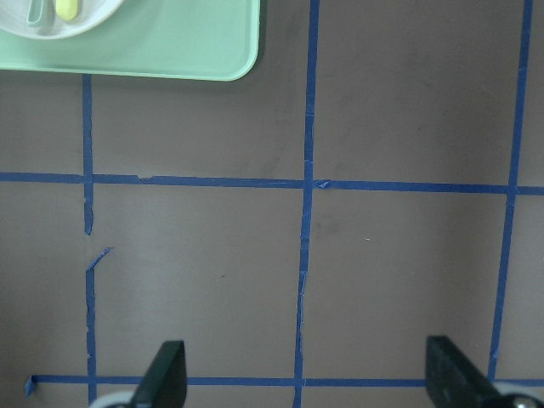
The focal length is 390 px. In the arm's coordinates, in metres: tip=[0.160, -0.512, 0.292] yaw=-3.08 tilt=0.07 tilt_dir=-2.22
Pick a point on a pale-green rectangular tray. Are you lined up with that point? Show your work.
Pale-green rectangular tray: pixel (167, 38)
Going straight down, the gripper lands at: (275, 242)
Error right in the picture ≈ -0.110 m
Error up in the picture ≈ 0.223 m
Picture right, in the arm's axes = (cos(yaw), sin(yaw)) = (cos(-3.08), sin(-3.08)) = (-0.998, -0.062)
Picture up, in the arm's axes = (-sin(yaw), cos(yaw)) = (0.062, -0.998)
Move = error right * picture right + error up * picture up = -0.110 * (-0.998, -0.062) + 0.223 * (0.062, -0.998) = (0.124, -0.216) m
New position = tip + move = (0.160, -0.512) + (0.124, -0.216) = (0.284, -0.728) m
Length of the move = sqrt(0.124^2 + (-0.216)^2) = 0.249 m
Lined up (within 0.02 m)? 0.249 >= 0.02, so no
